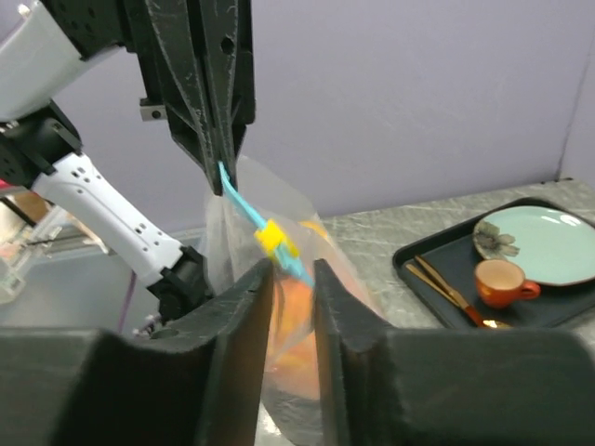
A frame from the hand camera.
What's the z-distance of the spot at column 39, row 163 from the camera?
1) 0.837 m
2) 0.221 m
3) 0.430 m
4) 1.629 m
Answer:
3
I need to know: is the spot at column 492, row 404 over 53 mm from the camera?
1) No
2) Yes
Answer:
1
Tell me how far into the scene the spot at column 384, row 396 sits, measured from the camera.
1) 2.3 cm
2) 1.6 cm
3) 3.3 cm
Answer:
3
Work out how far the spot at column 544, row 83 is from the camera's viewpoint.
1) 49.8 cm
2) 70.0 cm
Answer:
2
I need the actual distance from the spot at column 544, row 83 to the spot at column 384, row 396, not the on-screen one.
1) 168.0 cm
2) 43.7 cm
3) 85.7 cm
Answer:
3
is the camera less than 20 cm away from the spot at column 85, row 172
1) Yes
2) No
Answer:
2
